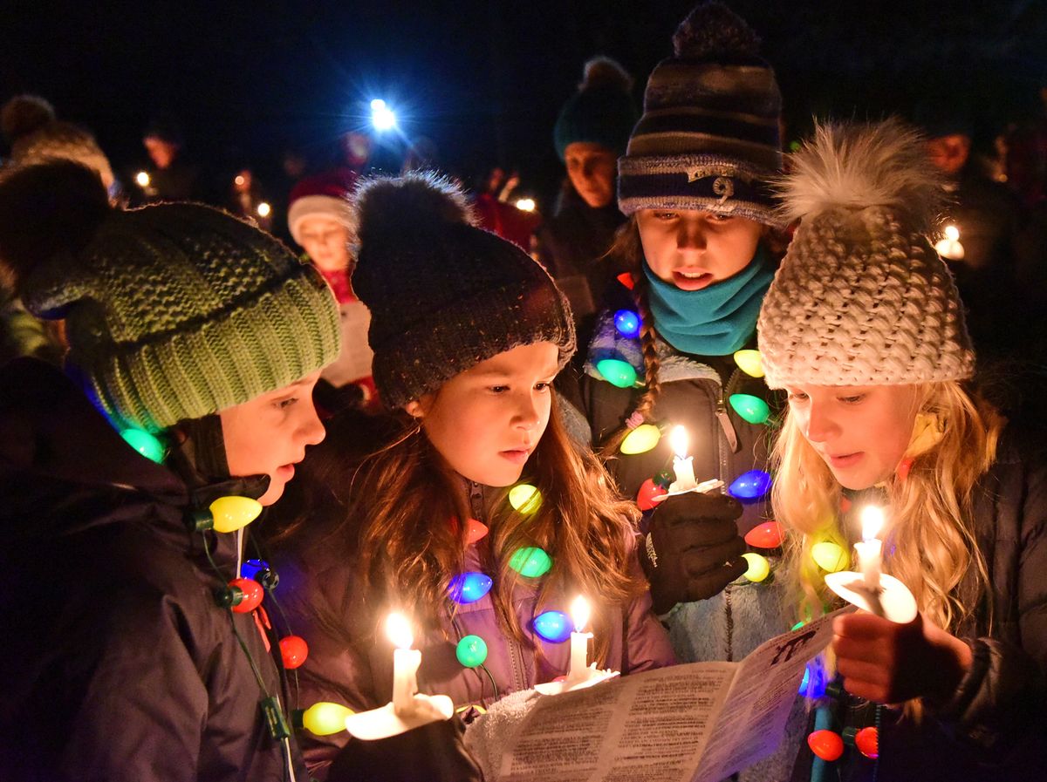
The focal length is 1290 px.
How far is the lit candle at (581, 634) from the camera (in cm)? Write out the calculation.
Edge pixels: (581, 595), (579, 683)
Actual size ~ 7.4 cm
Size in the image = sqrt((581 - 579)**2 + (683 - 595)**2) = 88 px
Distance from the camera = focal length * actual size / size in the image = 1290 * 7.4 / 88 = 108.5 cm
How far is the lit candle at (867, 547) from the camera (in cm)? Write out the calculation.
Edge pixels: (873, 504), (867, 588)
Actual size ~ 6.2 cm
Size in the image = sqrt((873 - 867)**2 + (588 - 504)**2) = 84 px
Distance from the camera = focal length * actual size / size in the image = 1290 * 6.2 / 84 = 95.2 cm
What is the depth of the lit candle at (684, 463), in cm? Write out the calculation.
Edge pixels: (674, 426), (685, 491)
Actual size ~ 6.5 cm
Size in the image = sqrt((685 - 674)**2 + (491 - 426)**2) = 66 px
Distance from the camera = focal length * actual size / size in the image = 1290 * 6.5 / 66 = 127.0 cm
